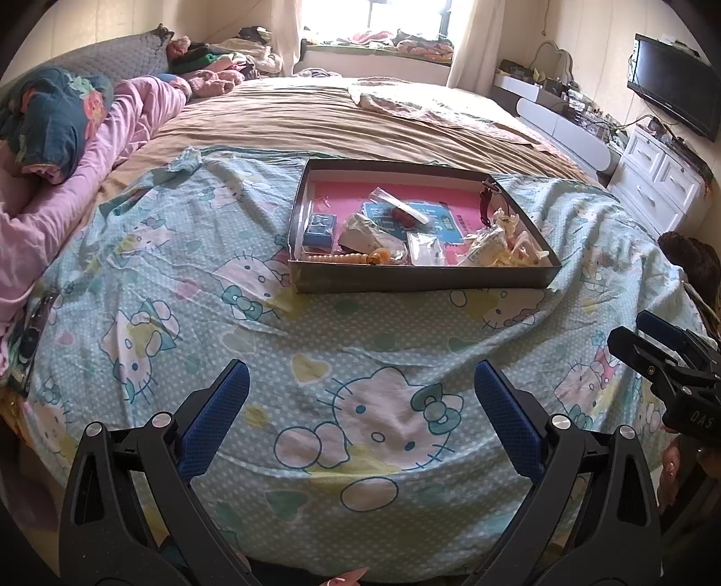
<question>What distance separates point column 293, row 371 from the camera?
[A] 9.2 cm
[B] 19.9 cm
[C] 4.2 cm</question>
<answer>[B] 19.9 cm</answer>
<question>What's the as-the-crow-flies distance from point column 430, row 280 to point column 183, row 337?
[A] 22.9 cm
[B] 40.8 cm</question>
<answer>[A] 22.9 cm</answer>
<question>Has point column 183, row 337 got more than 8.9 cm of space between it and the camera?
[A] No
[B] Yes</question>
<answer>[B] Yes</answer>
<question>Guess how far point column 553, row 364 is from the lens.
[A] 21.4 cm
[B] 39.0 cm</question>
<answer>[A] 21.4 cm</answer>
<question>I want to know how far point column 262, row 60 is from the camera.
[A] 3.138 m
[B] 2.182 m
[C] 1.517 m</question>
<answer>[C] 1.517 m</answer>
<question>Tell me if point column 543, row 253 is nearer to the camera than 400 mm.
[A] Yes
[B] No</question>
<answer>[A] Yes</answer>
